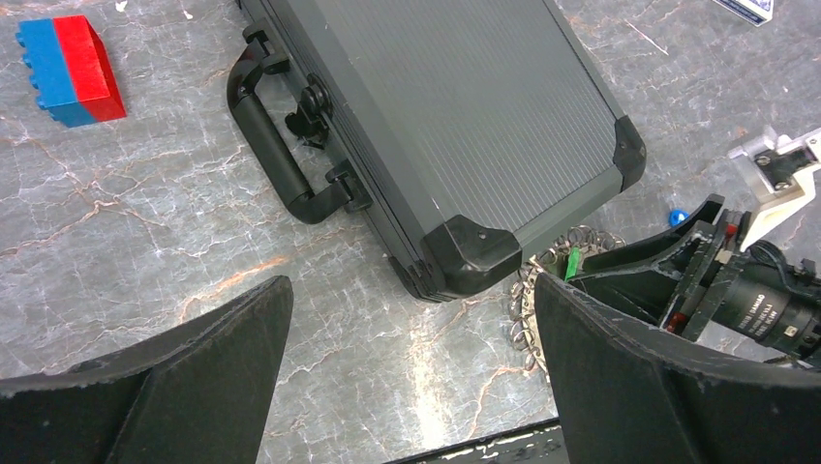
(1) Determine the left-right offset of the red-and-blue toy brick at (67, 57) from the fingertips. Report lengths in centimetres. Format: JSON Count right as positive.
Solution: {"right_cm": -23.5}
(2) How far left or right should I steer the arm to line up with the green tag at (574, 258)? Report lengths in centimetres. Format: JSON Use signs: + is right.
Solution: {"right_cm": 15.4}
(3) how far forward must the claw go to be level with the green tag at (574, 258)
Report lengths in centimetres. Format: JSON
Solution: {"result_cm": 15.4}
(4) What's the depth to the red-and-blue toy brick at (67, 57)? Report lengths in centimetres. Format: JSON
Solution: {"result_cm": 28.2}
